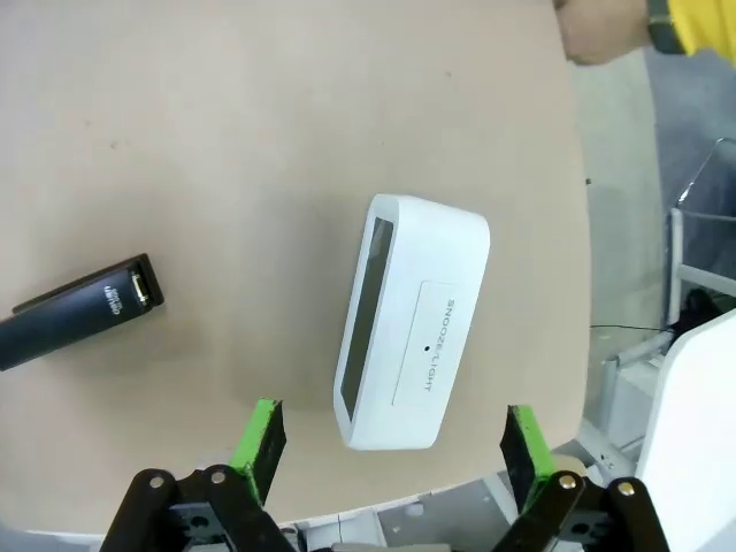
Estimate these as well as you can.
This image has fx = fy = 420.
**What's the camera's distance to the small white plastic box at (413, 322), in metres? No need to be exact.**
about 0.19 meters

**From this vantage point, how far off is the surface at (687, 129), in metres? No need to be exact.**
about 1.29 meters

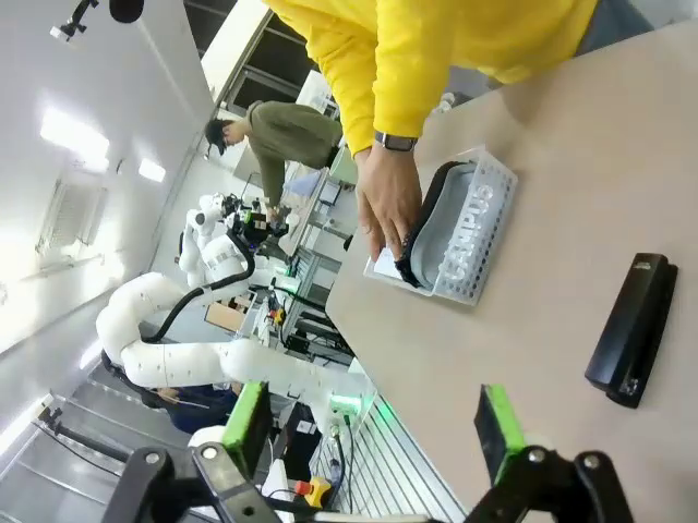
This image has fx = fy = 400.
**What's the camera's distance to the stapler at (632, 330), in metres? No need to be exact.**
about 0.23 meters

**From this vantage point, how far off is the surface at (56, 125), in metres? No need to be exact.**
about 1.82 meters

